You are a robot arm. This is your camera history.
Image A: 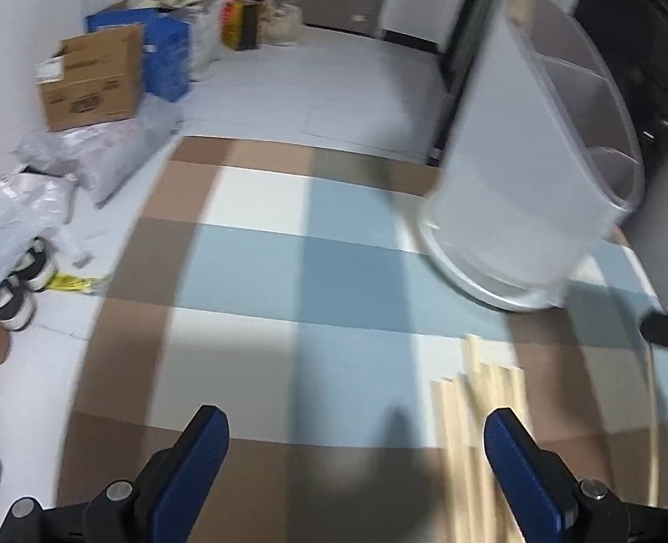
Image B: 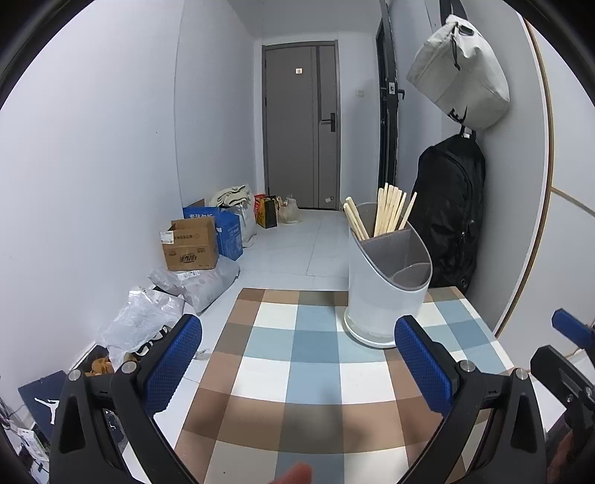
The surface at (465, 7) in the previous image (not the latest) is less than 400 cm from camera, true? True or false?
true

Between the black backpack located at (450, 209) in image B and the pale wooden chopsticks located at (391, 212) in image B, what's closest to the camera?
the pale wooden chopsticks

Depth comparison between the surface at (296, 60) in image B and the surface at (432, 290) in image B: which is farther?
the surface at (296, 60) in image B

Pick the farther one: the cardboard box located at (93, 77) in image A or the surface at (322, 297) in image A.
the cardboard box located at (93, 77) in image A

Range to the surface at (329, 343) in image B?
30.6 cm

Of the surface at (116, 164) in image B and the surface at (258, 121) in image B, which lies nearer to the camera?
the surface at (116, 164) in image B

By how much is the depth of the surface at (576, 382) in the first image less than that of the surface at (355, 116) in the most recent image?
187.4 cm

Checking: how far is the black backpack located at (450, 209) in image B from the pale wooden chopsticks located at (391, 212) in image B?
22.0 cm

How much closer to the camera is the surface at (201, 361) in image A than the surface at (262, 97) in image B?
193.5 cm

